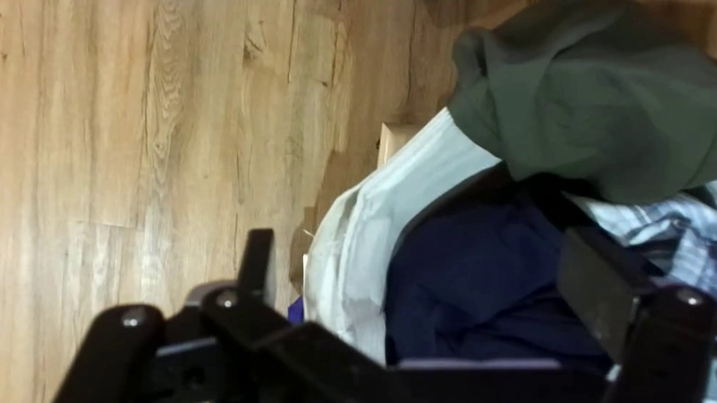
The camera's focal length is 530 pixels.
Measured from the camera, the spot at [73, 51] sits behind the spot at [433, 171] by seventy-one centimetres.
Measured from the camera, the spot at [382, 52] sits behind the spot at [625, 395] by ninety-one centimetres.
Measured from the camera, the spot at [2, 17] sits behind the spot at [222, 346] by ninety-two centimetres.
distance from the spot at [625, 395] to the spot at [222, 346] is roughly seven centimetres
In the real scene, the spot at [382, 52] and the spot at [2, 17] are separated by seventy-seven centimetres, point to point.
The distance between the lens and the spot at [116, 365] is nine centimetres.
